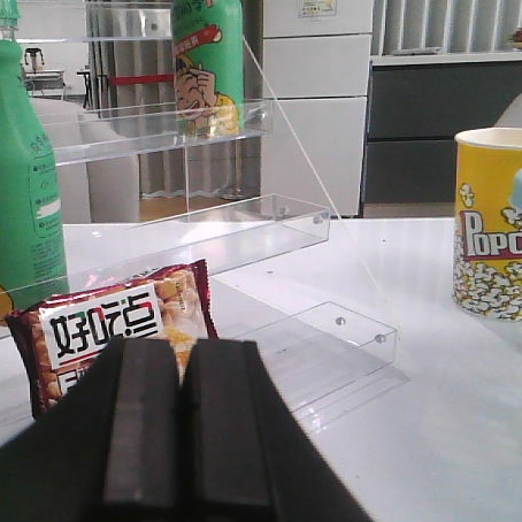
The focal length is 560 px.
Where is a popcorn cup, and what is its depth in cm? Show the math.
Location: (499, 224)
Opposite edges: (500, 318), (503, 127)
Span in the image = √((503 − 500)² + (318 − 127)²) = 191 px
True span ≈ 19.6 cm
Depth = focal length × true span ÷ span in the image = 560 × 19.6 ÷ 191 = 57.5 cm
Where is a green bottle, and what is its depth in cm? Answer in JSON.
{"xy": [5, 185], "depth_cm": 34.8}
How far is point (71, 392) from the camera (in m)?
0.09
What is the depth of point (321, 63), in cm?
305.4
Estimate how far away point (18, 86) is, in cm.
35.1
